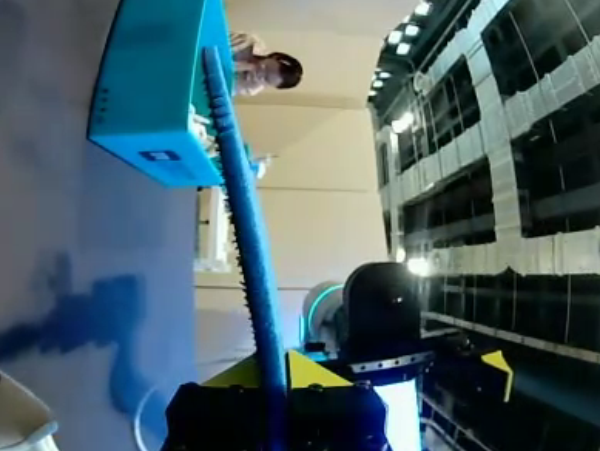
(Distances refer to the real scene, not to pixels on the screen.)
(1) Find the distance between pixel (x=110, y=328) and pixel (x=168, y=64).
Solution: 15.0 in
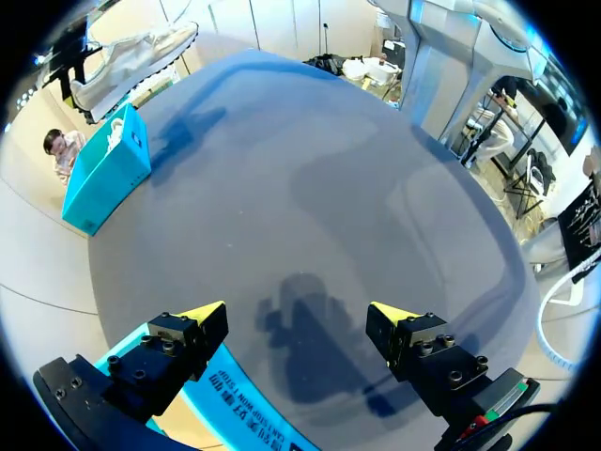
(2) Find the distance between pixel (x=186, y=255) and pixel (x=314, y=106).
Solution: 17.9 in
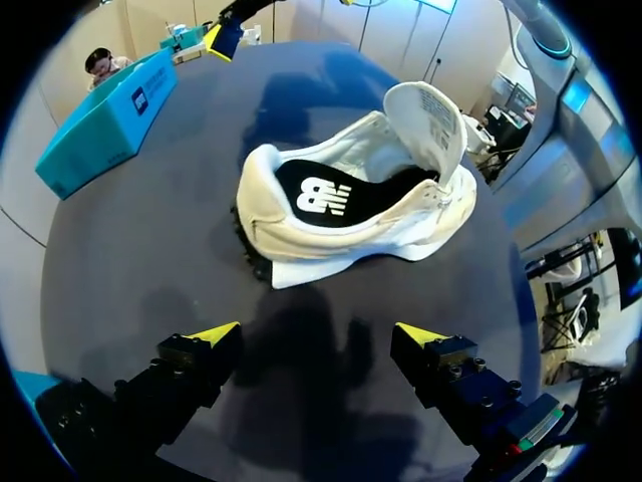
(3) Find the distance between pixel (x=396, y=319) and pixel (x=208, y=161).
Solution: 12.3 in
